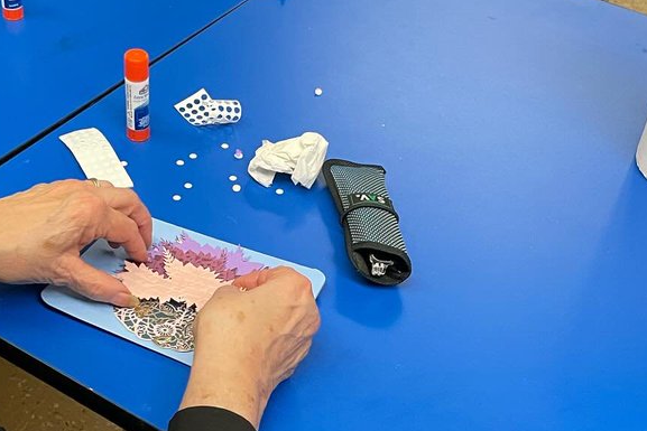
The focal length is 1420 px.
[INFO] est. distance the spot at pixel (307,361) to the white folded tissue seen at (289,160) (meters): 0.24
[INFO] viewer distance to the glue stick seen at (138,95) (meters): 1.38
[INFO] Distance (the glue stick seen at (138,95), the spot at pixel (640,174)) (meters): 0.50
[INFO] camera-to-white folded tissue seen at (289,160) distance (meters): 1.36
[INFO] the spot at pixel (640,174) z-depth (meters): 1.39
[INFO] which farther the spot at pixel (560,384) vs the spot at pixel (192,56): spot at pixel (192,56)
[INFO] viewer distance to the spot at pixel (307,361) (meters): 1.21
